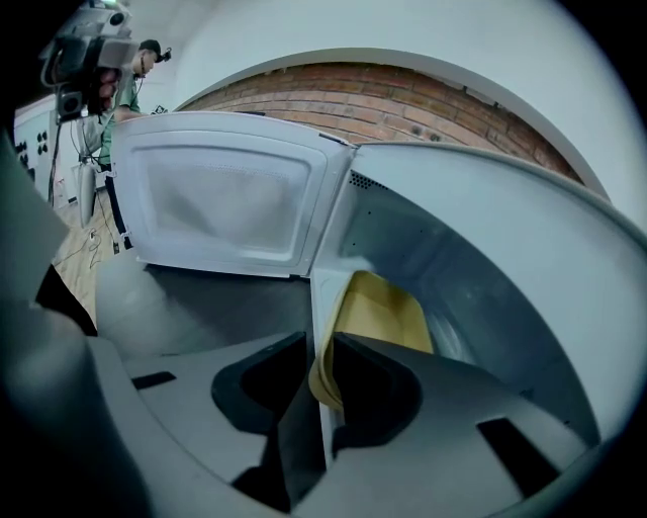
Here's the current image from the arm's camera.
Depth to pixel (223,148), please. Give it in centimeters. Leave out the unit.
14.5
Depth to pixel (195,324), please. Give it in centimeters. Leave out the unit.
17.8
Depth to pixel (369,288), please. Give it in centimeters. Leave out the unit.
23.0
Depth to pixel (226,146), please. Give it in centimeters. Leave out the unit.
14.4
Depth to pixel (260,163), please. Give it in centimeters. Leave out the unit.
17.7
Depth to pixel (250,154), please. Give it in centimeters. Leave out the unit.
16.5
